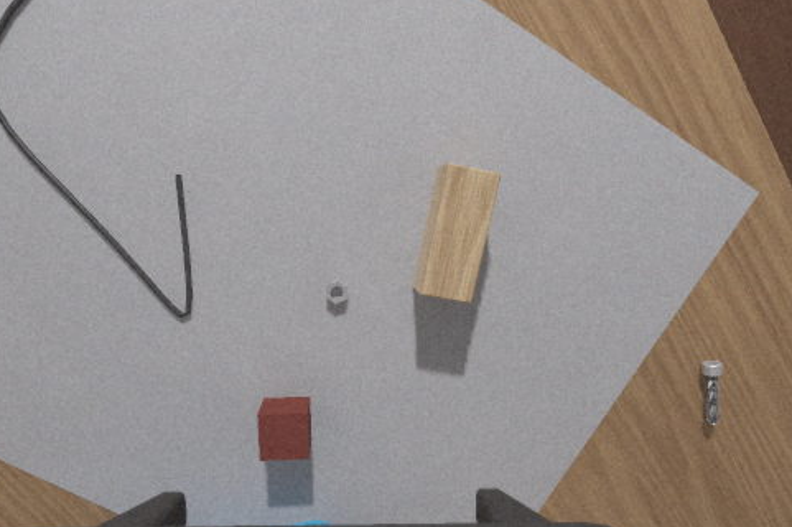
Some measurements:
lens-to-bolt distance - 15 in
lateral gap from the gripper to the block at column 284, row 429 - 2 in to the left
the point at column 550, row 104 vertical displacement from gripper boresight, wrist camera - 5 in up
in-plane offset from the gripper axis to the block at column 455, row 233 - 2 in to the right / 2 in up
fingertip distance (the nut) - 9 in
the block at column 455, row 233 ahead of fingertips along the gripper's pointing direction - 8 in
